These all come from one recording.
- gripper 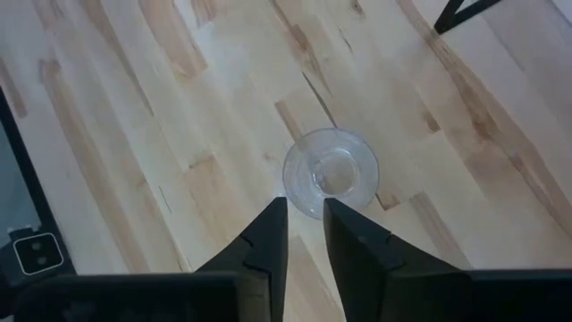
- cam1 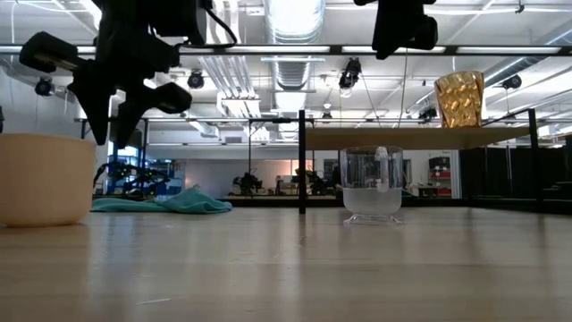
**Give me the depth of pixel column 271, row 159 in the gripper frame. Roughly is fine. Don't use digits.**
thirty-two centimetres

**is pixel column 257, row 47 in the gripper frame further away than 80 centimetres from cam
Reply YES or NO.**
NO

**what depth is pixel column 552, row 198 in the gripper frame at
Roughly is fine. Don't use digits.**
twenty-six centimetres

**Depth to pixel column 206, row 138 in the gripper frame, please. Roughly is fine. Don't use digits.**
thirty-three centimetres

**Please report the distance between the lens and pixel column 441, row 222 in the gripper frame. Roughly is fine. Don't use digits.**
twenty-eight centimetres

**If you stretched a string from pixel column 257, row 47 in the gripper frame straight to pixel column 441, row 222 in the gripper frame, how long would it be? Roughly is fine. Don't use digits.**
twenty-seven centimetres

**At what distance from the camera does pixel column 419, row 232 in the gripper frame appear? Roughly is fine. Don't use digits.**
twenty-eight centimetres

